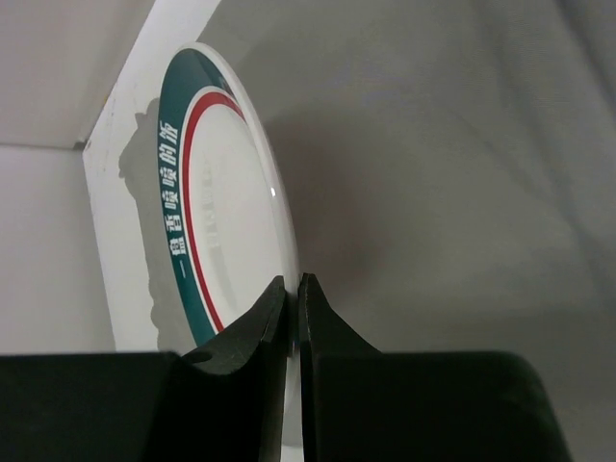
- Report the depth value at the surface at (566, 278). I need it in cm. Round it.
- 15 cm
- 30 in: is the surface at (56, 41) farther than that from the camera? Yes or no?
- no
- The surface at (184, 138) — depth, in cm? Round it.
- 24 cm
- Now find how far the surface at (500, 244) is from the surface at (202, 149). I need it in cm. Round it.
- 18 cm
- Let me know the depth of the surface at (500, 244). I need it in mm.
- 166 mm
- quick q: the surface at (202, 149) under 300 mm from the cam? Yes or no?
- yes
